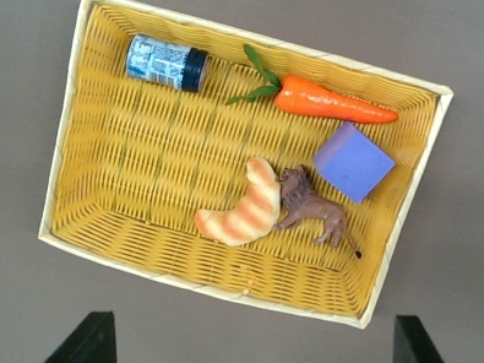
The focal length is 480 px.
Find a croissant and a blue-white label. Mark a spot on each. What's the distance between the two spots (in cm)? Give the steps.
Croissant: at (234, 227), depth: about 55.1 cm
Blue-white label: at (156, 61), depth: about 49.1 cm
Offset across the image: about 19.5 cm
Depth offset = 55.1 - 49.1 = 6.0 cm
Total distance = sqrt(offset across the image^2 + depth offset^2) = sqrt(19.5^2 + 6.0^2) = 20.4 cm
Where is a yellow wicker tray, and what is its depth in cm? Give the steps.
Pixel: (147, 153)
Opposite edges: (62, 117), (406, 211)
Span in pixels = sqrt((406 - 62)^2 + (211 - 117)^2) = 357 px
Real span: about 37.8 cm
Distance from the camera = focal length * real span / span in pixels = 480 * 37.8 / 357 = 50.8 cm
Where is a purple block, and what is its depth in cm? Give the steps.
Pixel: (349, 162)
Opposite edges: (328, 141), (375, 184)
Span in pixels = sqrt((375 - 328)^2 + (184 - 141)^2) = 64 px
Real span: about 7.1 cm
Distance from the camera = focal length * real span / span in pixels = 480 * 7.1 / 64 = 53.2 cm
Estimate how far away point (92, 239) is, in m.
0.543
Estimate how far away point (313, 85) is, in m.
0.522
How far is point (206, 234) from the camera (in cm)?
56.2
